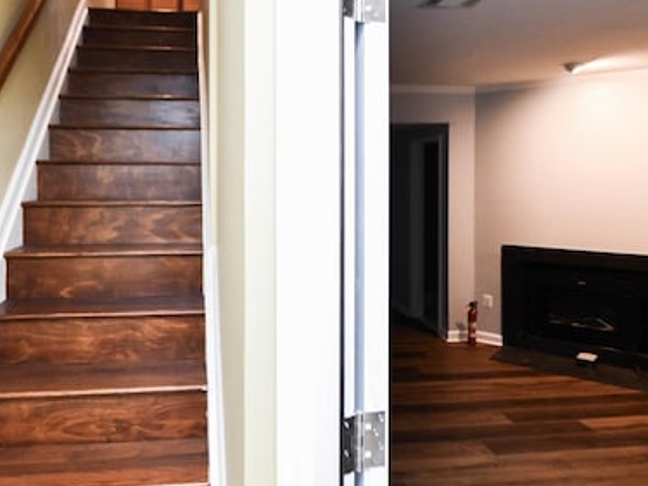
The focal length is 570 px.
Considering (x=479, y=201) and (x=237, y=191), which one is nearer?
(x=237, y=191)

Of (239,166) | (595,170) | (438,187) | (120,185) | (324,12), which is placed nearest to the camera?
(324,12)

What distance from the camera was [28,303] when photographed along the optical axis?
84.1 inches

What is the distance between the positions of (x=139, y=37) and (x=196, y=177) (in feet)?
4.83

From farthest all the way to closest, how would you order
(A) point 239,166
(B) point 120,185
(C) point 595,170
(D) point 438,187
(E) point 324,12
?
(D) point 438,187 → (C) point 595,170 → (B) point 120,185 → (A) point 239,166 → (E) point 324,12

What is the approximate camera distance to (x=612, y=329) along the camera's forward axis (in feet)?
16.3

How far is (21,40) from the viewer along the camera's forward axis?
2.06 meters

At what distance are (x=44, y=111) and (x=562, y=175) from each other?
4061 mm

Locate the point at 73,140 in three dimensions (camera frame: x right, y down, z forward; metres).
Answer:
(-1.25, -0.51, 2.70)

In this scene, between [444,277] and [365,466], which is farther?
[444,277]

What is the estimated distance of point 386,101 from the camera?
38.0 inches

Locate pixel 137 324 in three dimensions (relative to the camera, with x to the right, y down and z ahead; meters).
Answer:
(-0.69, 0.30, 2.08)

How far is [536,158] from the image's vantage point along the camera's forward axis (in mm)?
5088

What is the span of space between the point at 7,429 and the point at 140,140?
1.49m

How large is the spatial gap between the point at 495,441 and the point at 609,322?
209 centimetres

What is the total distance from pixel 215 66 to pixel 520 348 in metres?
4.18

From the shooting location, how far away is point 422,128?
5.72 meters

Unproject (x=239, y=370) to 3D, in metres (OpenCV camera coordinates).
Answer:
(-0.18, 0.27, 1.24)

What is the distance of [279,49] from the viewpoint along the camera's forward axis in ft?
2.95

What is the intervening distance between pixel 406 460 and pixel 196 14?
10.3ft

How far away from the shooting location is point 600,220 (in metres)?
4.87

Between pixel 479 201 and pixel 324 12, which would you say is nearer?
pixel 324 12

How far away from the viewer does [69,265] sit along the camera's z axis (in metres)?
2.23
